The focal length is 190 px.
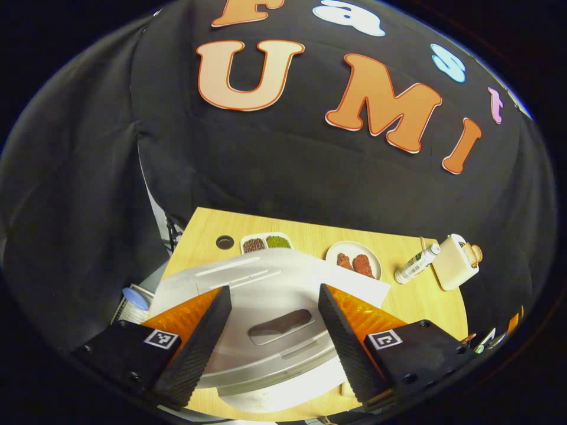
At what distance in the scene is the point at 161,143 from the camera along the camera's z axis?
0.578 meters

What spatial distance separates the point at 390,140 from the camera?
1.586ft

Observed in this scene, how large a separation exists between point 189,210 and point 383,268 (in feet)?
2.942

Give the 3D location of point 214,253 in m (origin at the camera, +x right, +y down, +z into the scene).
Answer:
(-0.196, 0.133, 0.497)

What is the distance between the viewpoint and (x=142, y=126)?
1.635 feet

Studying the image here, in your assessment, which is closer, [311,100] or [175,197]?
[311,100]

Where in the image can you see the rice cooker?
[263, 295]

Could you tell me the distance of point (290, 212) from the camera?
75.5 cm

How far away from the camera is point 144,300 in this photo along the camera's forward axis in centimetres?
65.5

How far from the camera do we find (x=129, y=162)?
0.532 metres

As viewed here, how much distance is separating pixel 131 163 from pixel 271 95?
0.606 m

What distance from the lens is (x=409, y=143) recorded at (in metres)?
0.476

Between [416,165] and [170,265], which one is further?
[416,165]

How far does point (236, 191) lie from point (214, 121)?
0.317 metres

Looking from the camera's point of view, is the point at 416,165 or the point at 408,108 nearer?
the point at 408,108

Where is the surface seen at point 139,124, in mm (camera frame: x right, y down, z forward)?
(-548, -389, 488)

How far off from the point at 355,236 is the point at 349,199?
15.9 cm

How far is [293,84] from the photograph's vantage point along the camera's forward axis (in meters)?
0.405
